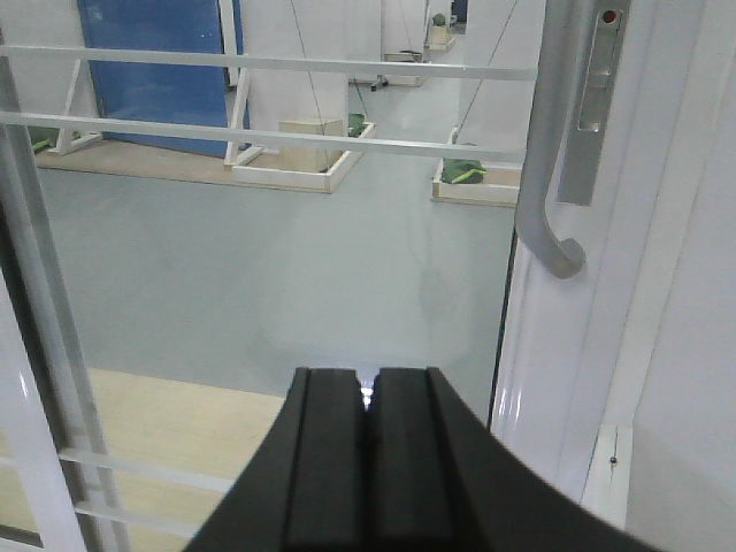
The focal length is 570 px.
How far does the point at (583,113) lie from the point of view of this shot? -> It's about 451 mm away.
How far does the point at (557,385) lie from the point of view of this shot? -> It's about 562 mm away.
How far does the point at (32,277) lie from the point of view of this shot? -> It's about 718 mm away.
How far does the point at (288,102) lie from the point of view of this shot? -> It's about 518 mm away.
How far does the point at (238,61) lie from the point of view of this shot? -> It's about 512 mm away.
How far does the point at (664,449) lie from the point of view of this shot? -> It's about 593 mm away.
